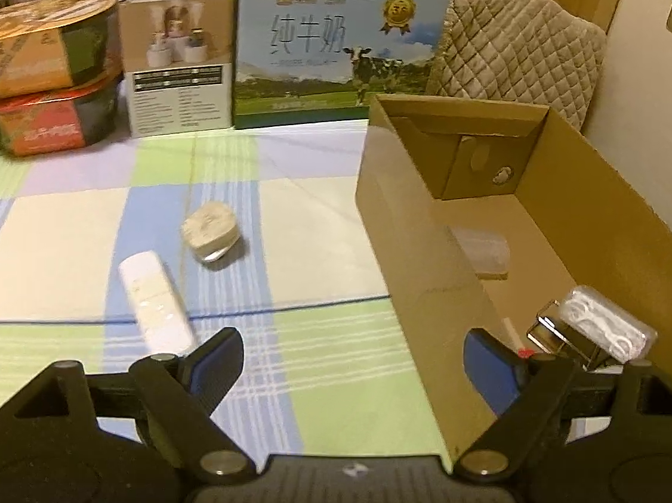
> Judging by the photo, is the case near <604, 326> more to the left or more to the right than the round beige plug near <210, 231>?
right
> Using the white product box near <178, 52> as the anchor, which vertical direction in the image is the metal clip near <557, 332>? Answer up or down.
down
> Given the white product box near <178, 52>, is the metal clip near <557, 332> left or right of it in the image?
right
